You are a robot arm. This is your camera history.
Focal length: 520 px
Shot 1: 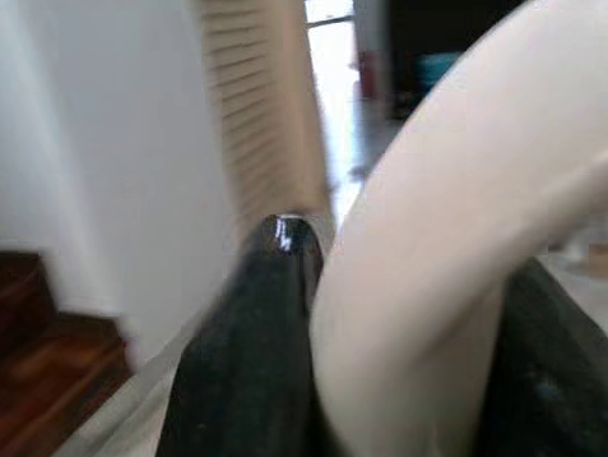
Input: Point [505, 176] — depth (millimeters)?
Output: The camera is separated from point [505, 176] by 73 mm.
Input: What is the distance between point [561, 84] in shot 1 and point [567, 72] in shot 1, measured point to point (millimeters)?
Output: Between point [561, 84] in shot 1 and point [567, 72] in shot 1, the distance is 2 mm.
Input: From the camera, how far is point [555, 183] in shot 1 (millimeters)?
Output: Seen from the camera, point [555, 183] in shot 1 lies at a depth of 67 mm.
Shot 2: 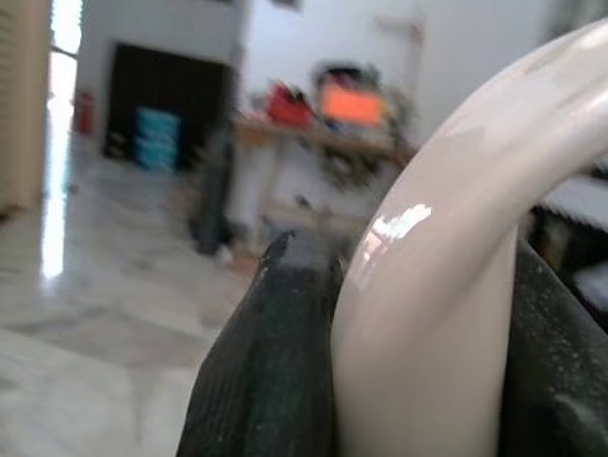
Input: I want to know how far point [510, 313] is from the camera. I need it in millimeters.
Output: Measured from the camera, point [510, 313] is 63 mm away.
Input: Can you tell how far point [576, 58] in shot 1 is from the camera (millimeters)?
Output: The photo places point [576, 58] in shot 1 at a depth of 70 mm.
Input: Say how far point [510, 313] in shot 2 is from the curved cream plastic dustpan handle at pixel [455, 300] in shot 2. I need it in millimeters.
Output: Point [510, 313] in shot 2 and the curved cream plastic dustpan handle at pixel [455, 300] in shot 2 are 10 mm apart.
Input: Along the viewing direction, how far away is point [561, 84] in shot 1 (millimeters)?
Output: The camera is separated from point [561, 84] in shot 1 by 70 mm.
